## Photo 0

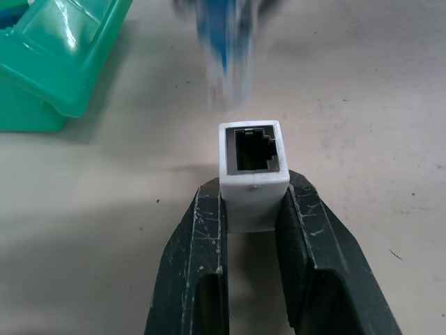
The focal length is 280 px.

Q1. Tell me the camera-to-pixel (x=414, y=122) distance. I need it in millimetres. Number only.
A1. 121

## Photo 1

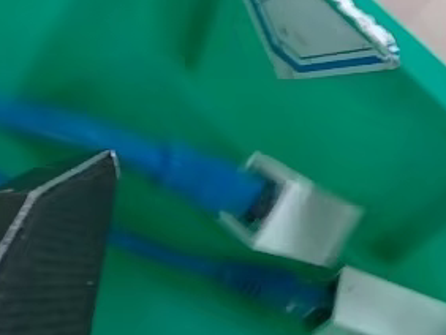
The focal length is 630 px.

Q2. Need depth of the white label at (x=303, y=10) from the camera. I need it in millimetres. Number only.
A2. 175

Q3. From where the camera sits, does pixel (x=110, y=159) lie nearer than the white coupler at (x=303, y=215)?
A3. Yes.

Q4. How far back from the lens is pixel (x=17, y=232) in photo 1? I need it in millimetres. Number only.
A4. 70

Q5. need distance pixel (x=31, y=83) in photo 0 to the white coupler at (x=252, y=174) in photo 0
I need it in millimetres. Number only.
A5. 95

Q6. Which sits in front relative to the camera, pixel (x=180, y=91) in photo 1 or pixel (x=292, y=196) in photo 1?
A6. pixel (x=292, y=196) in photo 1

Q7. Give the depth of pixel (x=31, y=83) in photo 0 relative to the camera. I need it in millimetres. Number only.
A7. 106

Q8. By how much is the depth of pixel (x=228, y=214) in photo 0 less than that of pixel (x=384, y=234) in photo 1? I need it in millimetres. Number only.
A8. 115

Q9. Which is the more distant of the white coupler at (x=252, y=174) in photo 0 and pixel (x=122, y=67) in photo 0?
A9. pixel (x=122, y=67) in photo 0

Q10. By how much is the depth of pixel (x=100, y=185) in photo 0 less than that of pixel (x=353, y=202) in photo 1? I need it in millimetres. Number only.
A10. 85

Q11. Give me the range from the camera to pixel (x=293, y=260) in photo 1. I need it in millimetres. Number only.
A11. 197

